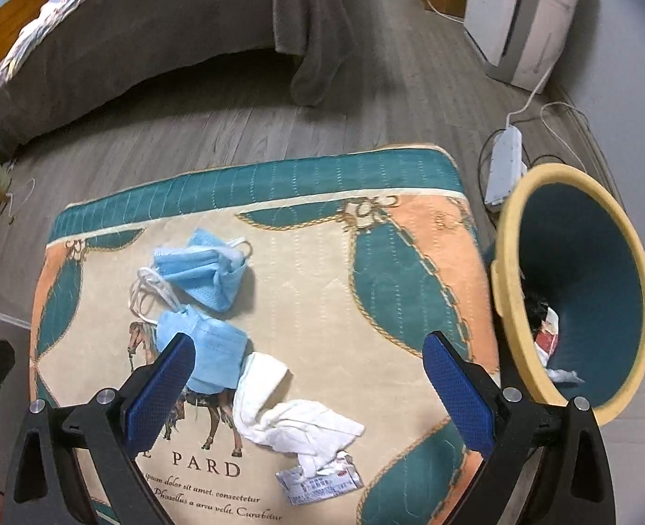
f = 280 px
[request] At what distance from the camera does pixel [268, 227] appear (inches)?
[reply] 9.1 in.
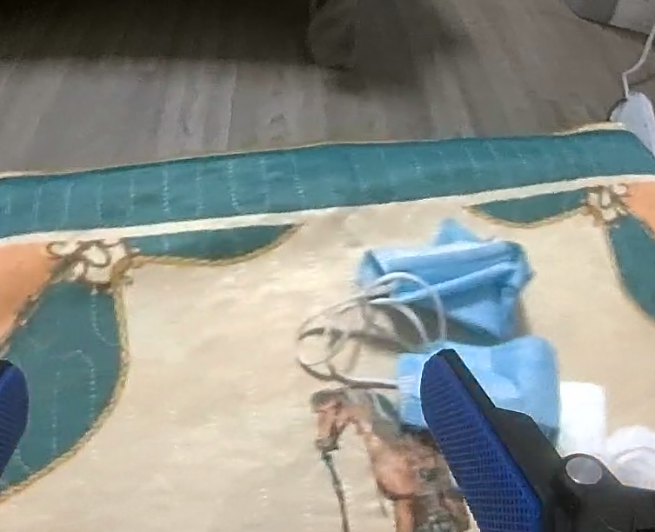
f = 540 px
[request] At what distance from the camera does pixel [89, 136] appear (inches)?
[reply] 24.5 in.
